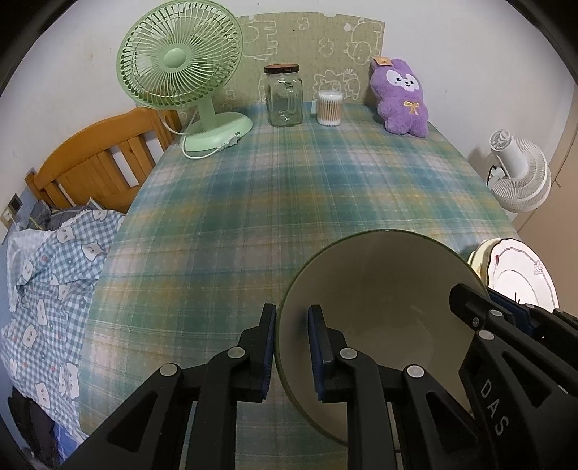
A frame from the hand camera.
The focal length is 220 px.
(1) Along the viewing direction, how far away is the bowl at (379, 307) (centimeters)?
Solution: Around 14.4 centimeters.
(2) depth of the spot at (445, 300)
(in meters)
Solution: Roughly 0.120 meters from the viewpoint.
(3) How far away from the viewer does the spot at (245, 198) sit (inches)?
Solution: I'd estimate 11.9 inches.
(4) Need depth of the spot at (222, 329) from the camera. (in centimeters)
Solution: Around 20.1 centimeters.
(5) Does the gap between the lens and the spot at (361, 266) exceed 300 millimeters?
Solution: no
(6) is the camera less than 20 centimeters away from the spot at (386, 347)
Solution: yes
